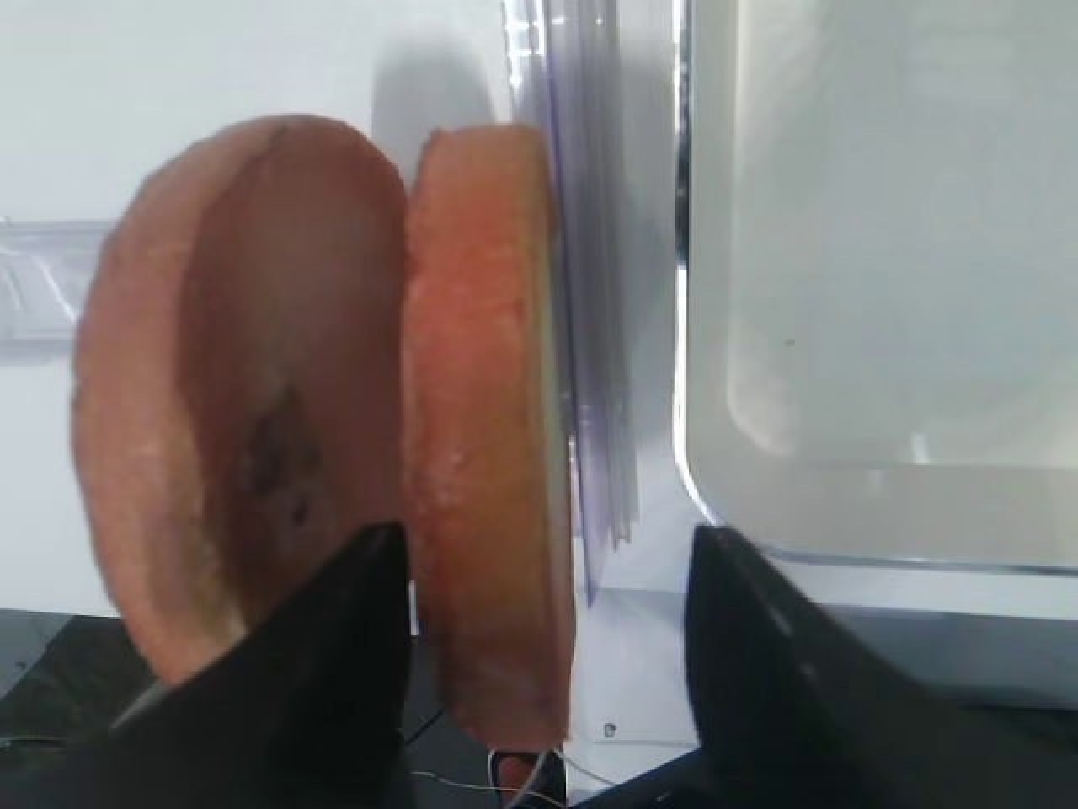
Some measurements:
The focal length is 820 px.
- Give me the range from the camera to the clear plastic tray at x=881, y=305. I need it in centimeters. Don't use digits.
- Seventeen centimetres.
